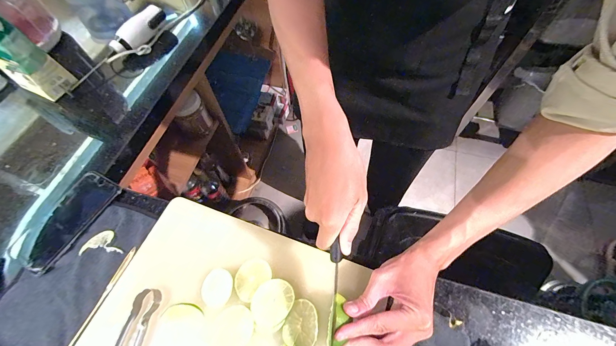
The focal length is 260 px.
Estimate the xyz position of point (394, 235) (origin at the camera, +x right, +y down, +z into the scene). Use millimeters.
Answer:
(182, 131, 549)

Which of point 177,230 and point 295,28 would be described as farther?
point 177,230

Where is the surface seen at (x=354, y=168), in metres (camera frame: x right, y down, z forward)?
(0.049, -0.005, 0.271)

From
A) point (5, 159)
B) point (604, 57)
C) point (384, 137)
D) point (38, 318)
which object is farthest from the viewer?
point (5, 159)

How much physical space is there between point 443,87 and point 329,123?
33.0cm

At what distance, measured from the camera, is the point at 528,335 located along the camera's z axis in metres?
0.322

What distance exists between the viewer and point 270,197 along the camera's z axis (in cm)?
121.4

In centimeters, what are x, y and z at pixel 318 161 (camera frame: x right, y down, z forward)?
(1.1, -1.2, 27.4)

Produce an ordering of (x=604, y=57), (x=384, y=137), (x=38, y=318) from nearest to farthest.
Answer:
(x=604, y=57), (x=38, y=318), (x=384, y=137)

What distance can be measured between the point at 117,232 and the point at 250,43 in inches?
33.35

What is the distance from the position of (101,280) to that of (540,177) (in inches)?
21.57

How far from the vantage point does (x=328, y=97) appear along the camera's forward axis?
10.92 inches

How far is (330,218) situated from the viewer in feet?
0.879

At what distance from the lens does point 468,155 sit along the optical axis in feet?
4.223

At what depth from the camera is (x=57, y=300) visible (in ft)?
1.116

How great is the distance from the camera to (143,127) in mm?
489

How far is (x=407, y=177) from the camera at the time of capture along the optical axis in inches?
29.55

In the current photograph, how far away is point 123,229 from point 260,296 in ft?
0.751

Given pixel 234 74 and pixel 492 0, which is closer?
pixel 492 0

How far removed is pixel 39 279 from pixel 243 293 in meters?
0.275

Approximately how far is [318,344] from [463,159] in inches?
49.20

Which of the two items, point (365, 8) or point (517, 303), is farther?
point (365, 8)

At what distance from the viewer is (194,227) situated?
390 mm
